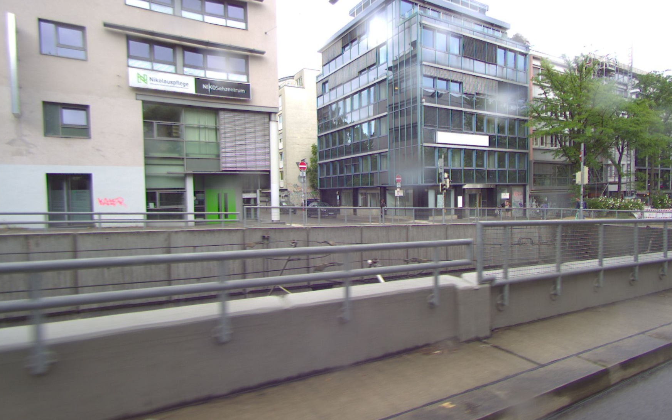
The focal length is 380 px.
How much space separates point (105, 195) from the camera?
19.2 m

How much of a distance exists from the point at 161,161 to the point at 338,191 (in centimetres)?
2369

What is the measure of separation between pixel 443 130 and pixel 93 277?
2762cm

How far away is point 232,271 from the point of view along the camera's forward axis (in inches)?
422

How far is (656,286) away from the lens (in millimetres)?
6060

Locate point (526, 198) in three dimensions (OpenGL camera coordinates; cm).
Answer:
(1932, 117, -3832)

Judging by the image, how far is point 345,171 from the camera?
40058 millimetres

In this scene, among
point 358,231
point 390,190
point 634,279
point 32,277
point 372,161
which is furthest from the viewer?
point 372,161

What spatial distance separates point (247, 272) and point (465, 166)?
87.1 feet

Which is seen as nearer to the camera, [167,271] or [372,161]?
[167,271]

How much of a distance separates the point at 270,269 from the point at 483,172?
28.1 metres

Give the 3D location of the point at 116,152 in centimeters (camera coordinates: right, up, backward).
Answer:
(-1114, 283, -1934)

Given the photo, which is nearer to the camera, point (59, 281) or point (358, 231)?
point (59, 281)

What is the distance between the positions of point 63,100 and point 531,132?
34.0 meters

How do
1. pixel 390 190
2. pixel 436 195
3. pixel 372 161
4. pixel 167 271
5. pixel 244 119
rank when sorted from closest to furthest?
pixel 167 271
pixel 244 119
pixel 436 195
pixel 390 190
pixel 372 161

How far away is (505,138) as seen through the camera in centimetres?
3578

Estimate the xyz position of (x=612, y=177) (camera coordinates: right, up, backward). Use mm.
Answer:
(31268, 3489, -42590)

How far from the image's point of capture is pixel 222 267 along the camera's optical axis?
10.6m

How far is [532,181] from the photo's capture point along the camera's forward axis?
38.7 metres

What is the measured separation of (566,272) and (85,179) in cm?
2236

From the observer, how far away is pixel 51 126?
59.3 feet

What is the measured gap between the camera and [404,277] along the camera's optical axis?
1382 cm
